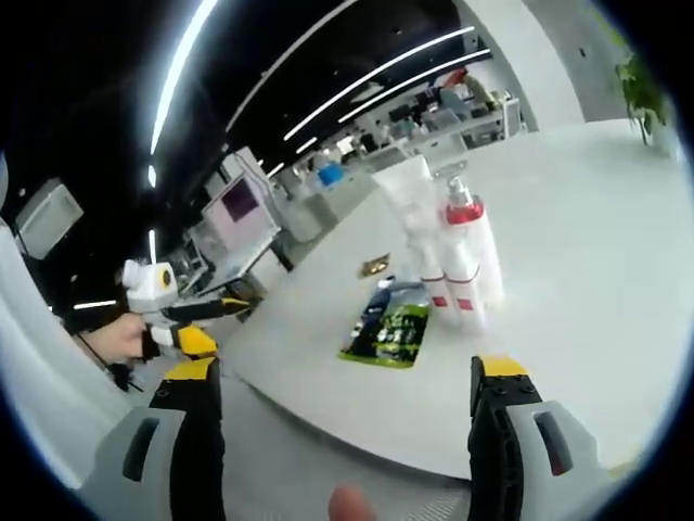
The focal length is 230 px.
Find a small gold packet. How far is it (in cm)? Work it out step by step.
Pixel: (375, 264)
Edges: (360, 272), (388, 261)
Apparent span = sqrt((388 - 360)**2 + (272 - 261)**2) = 30 px
Physical span ~ 6.6 cm
Depth = focal length * physical span / apparent span = 230 * 6.6 / 30 = 50.6 cm
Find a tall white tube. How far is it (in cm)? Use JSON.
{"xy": [408, 204], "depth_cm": 22.8}
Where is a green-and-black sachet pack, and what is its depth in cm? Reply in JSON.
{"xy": [390, 332], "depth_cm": 29.3}
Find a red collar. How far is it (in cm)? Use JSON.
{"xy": [464, 214], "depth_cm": 18.8}
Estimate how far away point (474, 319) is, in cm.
20.2
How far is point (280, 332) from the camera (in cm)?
46.1
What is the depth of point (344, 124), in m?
4.331
